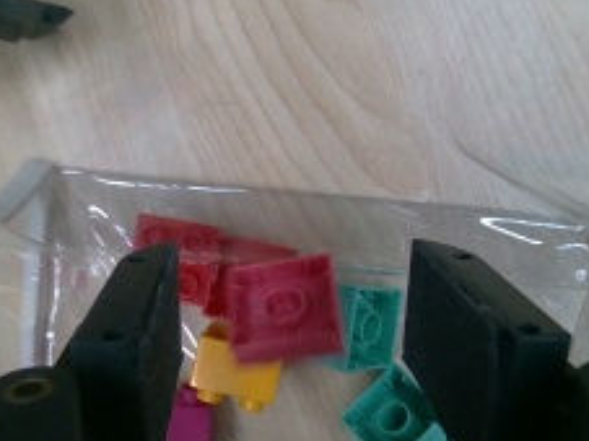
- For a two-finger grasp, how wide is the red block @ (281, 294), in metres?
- 0.039 metres.
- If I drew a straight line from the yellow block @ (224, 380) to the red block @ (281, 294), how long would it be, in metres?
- 0.037 metres.
